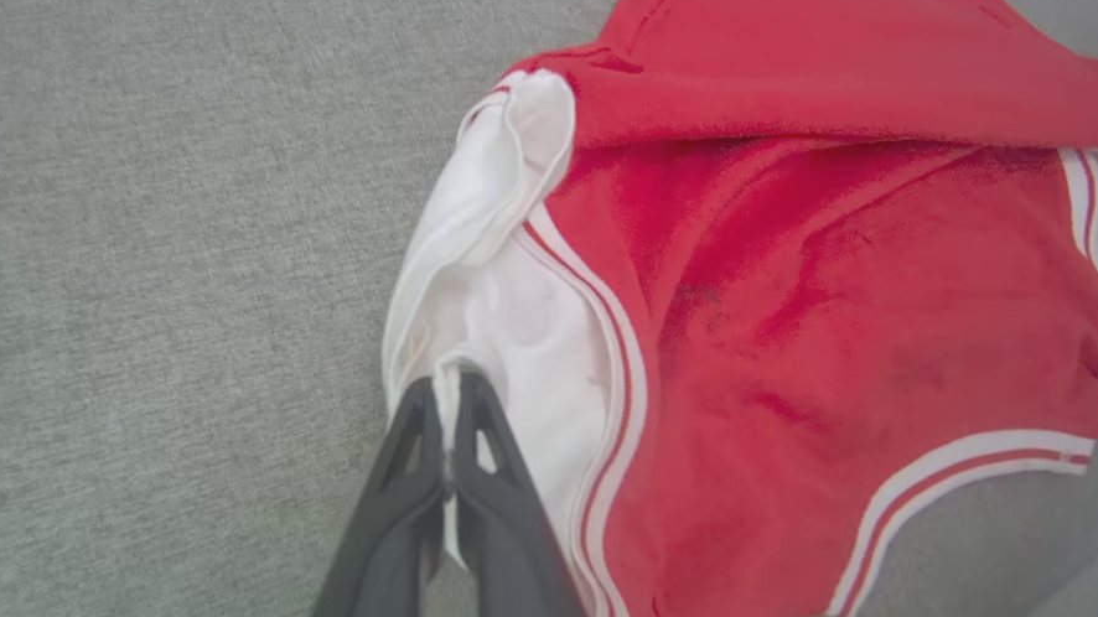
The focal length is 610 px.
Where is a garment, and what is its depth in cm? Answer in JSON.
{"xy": [804, 265], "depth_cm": 21.5}
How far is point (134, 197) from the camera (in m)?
0.165
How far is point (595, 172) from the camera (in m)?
0.198
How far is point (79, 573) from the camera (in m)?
0.133
